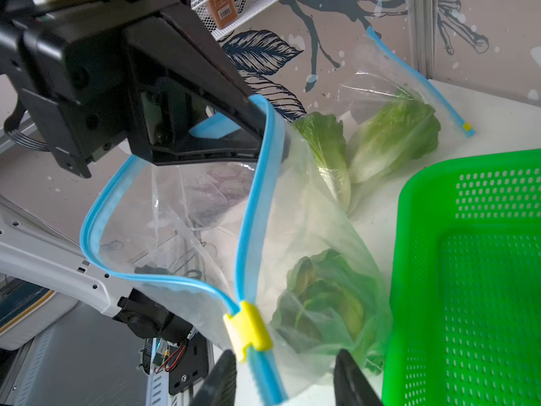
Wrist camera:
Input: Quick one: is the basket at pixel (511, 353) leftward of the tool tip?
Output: no
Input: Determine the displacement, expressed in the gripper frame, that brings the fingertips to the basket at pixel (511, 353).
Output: right 0.246m / down 0.153m / forward 0.119m
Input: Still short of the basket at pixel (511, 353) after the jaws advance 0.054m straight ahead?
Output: yes
